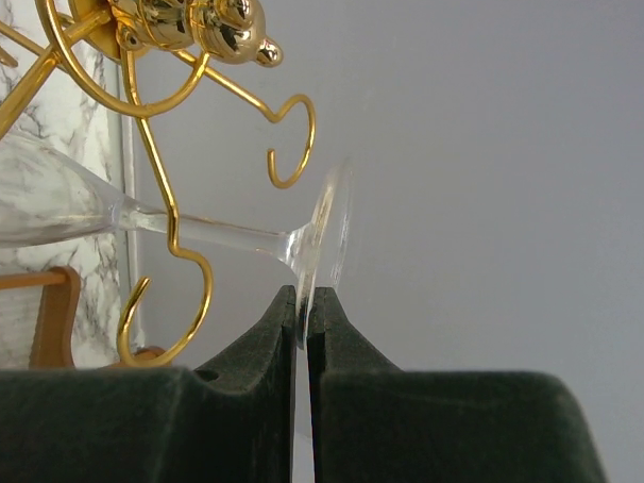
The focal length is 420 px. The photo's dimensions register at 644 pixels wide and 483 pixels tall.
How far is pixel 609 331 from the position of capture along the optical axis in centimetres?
35.9

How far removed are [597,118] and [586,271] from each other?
4.98 inches

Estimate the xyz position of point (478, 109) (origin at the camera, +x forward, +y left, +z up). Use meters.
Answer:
(0.349, -0.132, 0.111)

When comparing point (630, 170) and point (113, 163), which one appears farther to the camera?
point (113, 163)

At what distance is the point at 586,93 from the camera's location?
0.315 m

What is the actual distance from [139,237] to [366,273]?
31.3 centimetres

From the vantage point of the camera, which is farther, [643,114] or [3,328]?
[3,328]

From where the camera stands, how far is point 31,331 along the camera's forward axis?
444mm

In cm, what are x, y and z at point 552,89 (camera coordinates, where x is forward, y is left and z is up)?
(32.3, -18.0, 11.9)

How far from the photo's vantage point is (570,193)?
34.0 centimetres

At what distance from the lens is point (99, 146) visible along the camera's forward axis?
46.2 centimetres

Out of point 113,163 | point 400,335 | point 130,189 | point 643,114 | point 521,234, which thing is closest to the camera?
point 643,114

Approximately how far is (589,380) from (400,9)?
0.372m

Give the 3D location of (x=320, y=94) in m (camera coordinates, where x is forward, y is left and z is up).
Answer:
(0.400, 0.002, 0.141)

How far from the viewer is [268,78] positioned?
16.35 inches

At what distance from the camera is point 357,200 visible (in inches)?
16.46

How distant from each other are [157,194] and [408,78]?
13.17 inches

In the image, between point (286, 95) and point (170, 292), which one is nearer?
point (286, 95)

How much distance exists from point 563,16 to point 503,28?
0.042m

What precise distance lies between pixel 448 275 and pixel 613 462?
23.8cm

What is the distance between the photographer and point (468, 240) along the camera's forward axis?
0.386 metres

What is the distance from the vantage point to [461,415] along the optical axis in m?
0.032

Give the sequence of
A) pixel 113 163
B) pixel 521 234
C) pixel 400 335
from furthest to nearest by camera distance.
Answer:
pixel 113 163, pixel 400 335, pixel 521 234
